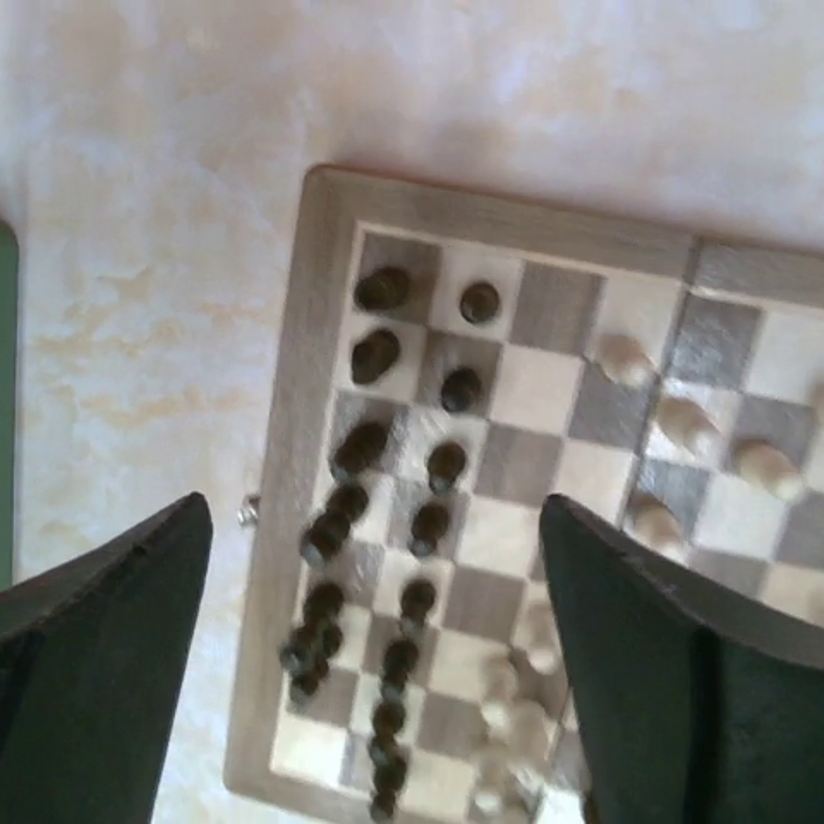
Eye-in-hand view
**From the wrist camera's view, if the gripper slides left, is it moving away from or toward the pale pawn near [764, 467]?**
Away from

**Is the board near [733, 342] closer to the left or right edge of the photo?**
Right

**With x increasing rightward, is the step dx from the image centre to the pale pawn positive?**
Yes

